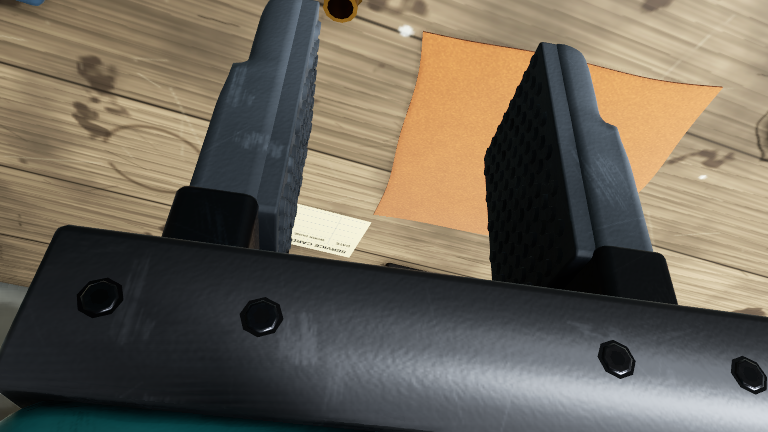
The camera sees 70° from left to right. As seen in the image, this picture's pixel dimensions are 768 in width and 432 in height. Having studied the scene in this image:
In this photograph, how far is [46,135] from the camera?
0.48 metres

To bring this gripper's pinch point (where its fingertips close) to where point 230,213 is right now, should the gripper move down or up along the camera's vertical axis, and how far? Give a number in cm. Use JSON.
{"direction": "down", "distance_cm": 2.9}

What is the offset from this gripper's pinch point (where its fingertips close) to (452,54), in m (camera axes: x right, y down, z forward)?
(0.041, -0.083, 0.257)

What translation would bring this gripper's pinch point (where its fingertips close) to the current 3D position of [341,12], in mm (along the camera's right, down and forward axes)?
(-33, -96, 214)

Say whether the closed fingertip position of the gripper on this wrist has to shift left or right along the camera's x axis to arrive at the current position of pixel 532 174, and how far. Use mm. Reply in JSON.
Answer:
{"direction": "right", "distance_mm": 22}

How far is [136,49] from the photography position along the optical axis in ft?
1.31

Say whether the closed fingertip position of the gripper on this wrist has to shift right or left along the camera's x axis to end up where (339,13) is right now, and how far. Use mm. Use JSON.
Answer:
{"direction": "left", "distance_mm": 34}

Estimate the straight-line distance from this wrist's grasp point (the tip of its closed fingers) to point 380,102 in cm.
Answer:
30.5

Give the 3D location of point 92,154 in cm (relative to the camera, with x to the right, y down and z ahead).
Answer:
(-26.2, -5.5, 49.8)

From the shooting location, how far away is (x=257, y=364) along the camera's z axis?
2.37 inches

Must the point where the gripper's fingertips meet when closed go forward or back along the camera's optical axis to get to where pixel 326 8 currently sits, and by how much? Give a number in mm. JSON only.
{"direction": "forward", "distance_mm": 205}

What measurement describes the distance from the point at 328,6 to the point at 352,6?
0.050 feet

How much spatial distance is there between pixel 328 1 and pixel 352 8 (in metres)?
0.02

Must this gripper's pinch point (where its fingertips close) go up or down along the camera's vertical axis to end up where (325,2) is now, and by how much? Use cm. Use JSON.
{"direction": "up", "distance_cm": 9.8}

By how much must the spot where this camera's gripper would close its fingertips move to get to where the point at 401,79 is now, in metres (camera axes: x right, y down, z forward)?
(0.006, -0.071, 0.280)

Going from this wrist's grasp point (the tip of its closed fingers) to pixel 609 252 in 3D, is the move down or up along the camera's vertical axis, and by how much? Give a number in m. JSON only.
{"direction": "down", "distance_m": 0.035}

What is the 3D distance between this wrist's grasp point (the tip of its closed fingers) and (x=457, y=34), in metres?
0.27

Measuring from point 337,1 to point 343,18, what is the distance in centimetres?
1.7

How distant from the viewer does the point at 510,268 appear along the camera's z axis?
0.369 ft

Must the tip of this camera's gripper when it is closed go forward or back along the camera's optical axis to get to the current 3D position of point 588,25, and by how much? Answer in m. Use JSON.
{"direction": "forward", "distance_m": 0.234}
